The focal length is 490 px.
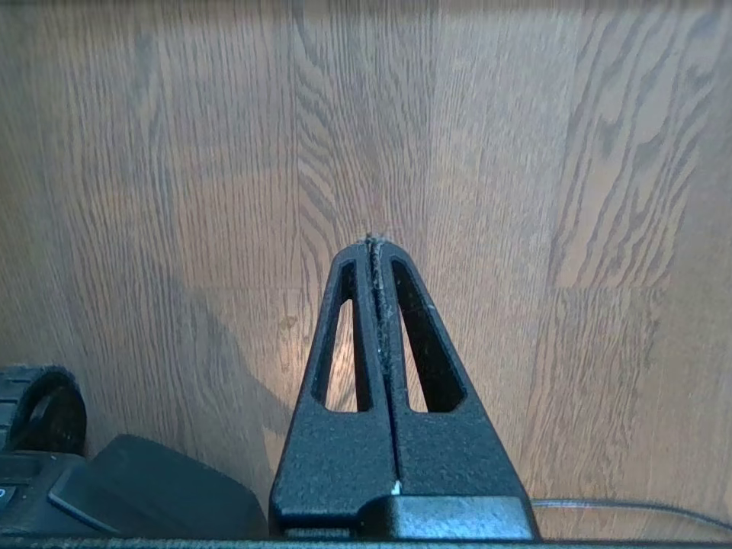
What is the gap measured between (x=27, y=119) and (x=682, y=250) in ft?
2.115

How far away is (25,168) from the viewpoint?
455mm

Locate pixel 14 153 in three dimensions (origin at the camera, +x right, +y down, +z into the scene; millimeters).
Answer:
(-340, -117, 450)

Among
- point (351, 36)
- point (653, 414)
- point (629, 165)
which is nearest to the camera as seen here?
point (351, 36)

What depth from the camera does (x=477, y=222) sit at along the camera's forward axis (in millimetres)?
484

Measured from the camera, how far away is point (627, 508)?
597 millimetres

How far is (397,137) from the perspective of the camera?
0.458 meters

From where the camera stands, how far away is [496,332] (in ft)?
1.707

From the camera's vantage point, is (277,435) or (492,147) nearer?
(492,147)

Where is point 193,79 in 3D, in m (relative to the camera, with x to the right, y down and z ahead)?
(-0.158, -0.177, 0.436)

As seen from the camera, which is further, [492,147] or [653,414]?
[653,414]

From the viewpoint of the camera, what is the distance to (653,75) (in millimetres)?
451

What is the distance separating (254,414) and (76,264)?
0.821 ft

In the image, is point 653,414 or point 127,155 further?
point 653,414

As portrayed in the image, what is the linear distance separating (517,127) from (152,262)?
379 millimetres

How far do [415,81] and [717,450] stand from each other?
0.531 metres

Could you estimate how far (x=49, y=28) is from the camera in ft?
1.364

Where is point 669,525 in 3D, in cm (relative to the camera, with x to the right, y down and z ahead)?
(36.1, 30.0, 60.8)

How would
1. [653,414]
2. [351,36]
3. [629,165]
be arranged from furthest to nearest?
[653,414]
[629,165]
[351,36]

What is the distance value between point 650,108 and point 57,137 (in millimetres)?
550

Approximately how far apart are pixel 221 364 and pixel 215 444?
0.108 m

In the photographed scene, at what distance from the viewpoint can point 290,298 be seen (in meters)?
0.505

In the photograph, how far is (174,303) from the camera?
50.5 cm
